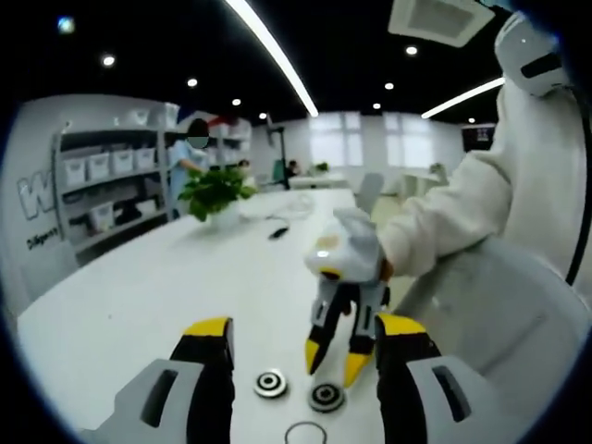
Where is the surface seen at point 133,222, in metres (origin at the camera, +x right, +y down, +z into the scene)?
(-1.835, -0.049, 1.590)

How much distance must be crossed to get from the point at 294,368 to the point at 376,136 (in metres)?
5.590

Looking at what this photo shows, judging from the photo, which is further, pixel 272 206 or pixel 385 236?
pixel 272 206

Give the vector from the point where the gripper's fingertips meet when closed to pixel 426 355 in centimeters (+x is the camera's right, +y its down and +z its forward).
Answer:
(4.8, -0.6, -6.1)

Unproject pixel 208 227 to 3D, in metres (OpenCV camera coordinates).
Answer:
(-0.468, 0.001, 0.927)

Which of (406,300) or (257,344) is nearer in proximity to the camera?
(257,344)

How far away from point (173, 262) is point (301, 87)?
3.670 m

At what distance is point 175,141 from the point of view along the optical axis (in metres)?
2.373

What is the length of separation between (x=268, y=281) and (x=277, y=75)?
13.420ft

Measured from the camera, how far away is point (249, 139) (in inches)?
176.11

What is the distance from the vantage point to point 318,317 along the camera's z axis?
22.7 centimetres

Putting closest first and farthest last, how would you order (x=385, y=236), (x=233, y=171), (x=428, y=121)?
(x=385, y=236) < (x=233, y=171) < (x=428, y=121)

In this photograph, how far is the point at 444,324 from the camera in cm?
19.5

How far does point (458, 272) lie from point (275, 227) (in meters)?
0.714

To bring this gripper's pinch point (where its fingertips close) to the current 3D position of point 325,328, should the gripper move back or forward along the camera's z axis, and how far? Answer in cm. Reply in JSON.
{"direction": "forward", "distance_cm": 10.0}

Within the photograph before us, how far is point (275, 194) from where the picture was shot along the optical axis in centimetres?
176.5

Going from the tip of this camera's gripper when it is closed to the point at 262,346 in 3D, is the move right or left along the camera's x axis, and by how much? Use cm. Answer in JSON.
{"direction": "left", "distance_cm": 6.2}

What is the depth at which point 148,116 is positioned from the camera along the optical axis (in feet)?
5.586

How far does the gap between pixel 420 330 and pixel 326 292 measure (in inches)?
6.62

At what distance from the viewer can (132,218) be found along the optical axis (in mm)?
1641

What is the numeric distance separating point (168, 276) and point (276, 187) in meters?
1.892

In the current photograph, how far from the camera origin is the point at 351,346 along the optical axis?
185mm

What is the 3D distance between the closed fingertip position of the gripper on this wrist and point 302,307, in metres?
0.247

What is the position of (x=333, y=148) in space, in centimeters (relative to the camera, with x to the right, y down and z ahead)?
(89.1, -211.7, 497.1)

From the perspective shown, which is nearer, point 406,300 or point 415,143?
point 406,300

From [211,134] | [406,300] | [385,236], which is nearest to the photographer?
[385,236]

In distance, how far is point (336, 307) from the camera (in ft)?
0.746
